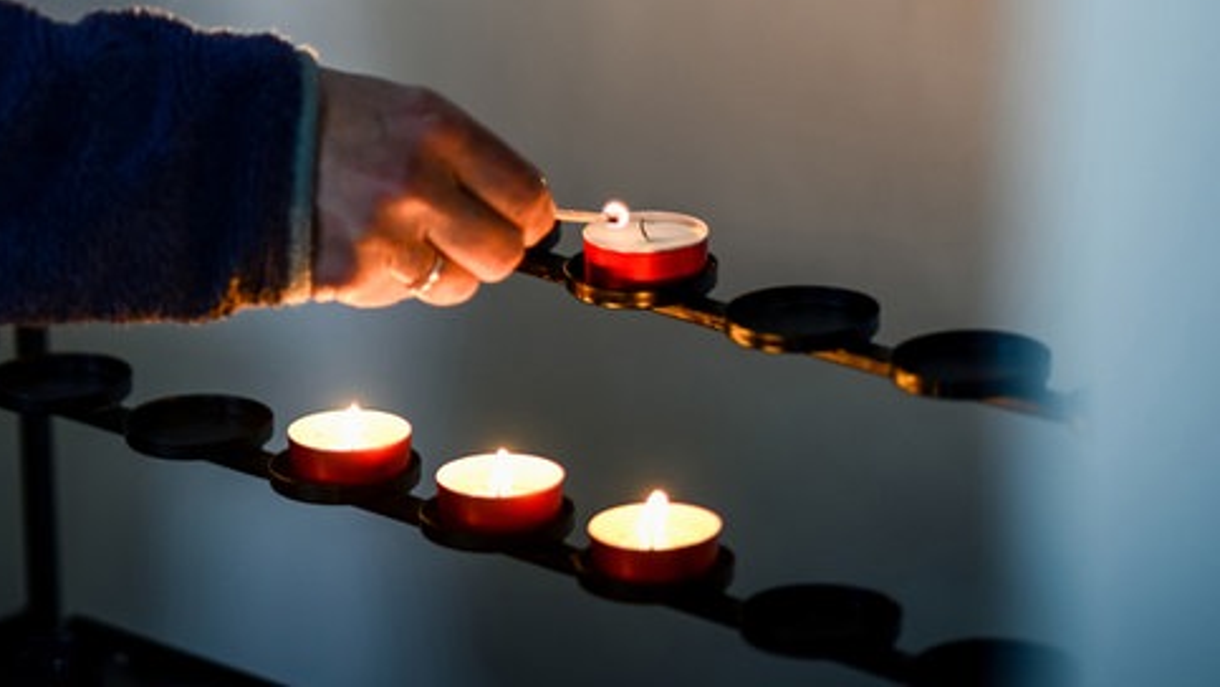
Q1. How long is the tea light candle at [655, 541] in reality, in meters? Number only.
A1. 0.039

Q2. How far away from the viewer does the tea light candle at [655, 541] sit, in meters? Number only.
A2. 0.971

